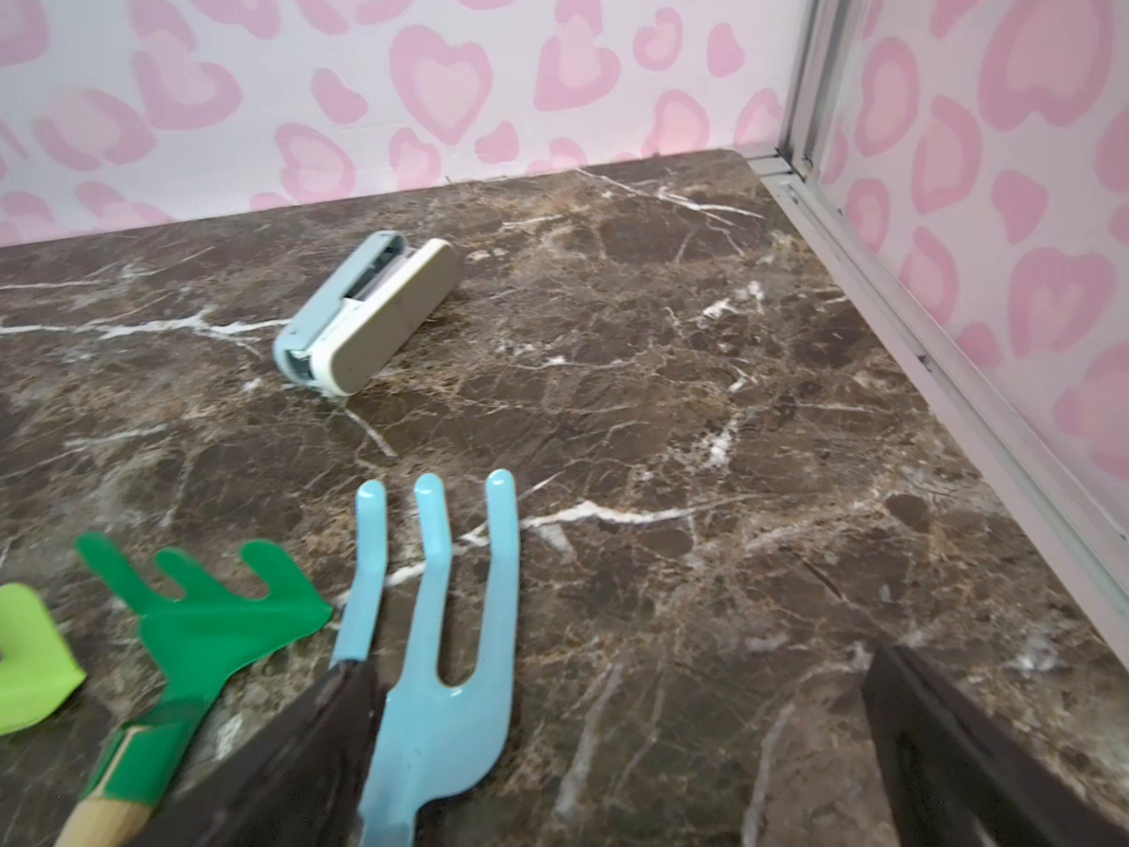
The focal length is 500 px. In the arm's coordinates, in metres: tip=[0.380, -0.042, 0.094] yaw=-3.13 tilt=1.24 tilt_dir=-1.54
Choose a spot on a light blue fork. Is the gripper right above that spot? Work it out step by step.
Light blue fork: pixel (442, 689)
Where the gripper would land: (639, 782)
Offset right in the picture ≈ -0.063 m
Offset up in the picture ≈ 0.022 m
Picture right, in the arm's axes = (cos(yaw), sin(yaw)) = (cos(-3.13), sin(-3.13)) = (-1.000, -0.012)
Picture up, in the arm's axes = (-sin(yaw), cos(yaw)) = (0.012, -1.000)
Move = offset right · picture right + offset up · picture up = -0.063 · (-1.000, -0.012) + 0.022 · (0.012, -1.000) = (0.063, -0.021) m
Goal = tip + move = (0.380, -0.042) + (0.063, -0.021) = (0.443, -0.063) m
Length of the move = √(0.063² + (-0.021)²) = 0.066 m
Lined up (within 0.02 m)? 0.066 ≥ 0.02, so no
